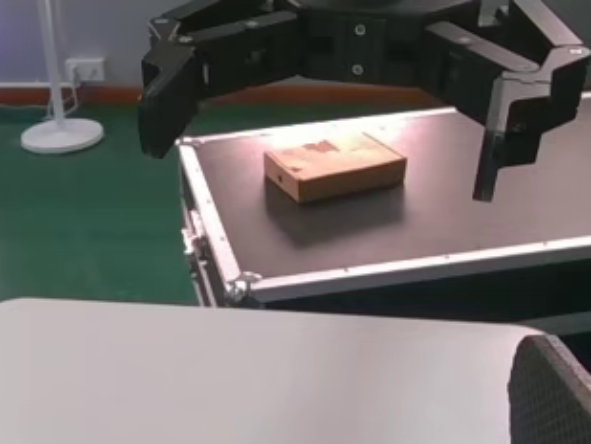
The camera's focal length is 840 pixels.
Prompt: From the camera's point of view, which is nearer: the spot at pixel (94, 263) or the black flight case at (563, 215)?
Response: The black flight case at (563, 215)

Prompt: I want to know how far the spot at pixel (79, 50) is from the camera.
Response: 3.63 metres

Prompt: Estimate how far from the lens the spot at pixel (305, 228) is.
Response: 1.47 metres

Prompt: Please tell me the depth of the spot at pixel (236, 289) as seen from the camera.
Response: 1.32 metres

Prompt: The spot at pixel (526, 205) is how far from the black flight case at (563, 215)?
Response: 0.07 metres

